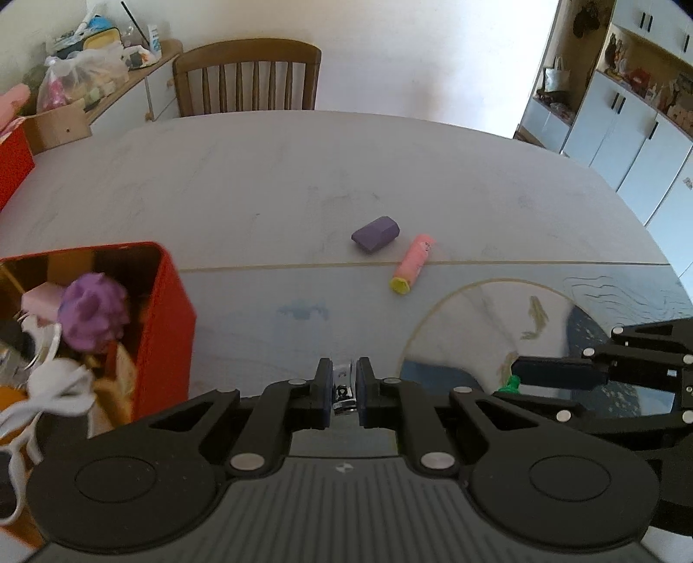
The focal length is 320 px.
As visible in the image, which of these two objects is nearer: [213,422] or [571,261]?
[213,422]

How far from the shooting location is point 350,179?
324 millimetres

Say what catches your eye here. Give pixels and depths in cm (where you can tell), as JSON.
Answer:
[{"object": "small metal nail clipper", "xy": [344, 386]}, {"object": "tabletop", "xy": [259, 182], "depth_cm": 30.8}, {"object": "pink tube", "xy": [411, 264], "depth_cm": 24.3}, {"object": "purple eraser", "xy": [375, 234], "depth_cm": 25.8}]

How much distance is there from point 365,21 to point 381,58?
0.150 metres

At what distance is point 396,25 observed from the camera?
776 millimetres

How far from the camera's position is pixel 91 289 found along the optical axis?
5.86 inches

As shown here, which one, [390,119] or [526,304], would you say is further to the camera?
[390,119]

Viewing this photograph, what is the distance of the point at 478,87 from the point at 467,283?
43.78 inches

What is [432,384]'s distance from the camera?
198mm

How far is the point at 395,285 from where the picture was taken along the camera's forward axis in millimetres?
238

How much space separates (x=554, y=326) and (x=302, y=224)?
23.7 centimetres

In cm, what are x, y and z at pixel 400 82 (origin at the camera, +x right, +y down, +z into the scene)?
(20.0, -71.7, 94.9)

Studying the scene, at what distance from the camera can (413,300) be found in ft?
0.781

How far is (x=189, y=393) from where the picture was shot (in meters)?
0.177

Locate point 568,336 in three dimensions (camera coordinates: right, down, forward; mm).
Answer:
(195, 42, 230)

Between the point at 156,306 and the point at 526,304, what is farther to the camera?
the point at 526,304

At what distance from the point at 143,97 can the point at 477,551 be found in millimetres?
877

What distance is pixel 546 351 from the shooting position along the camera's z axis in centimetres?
22.0
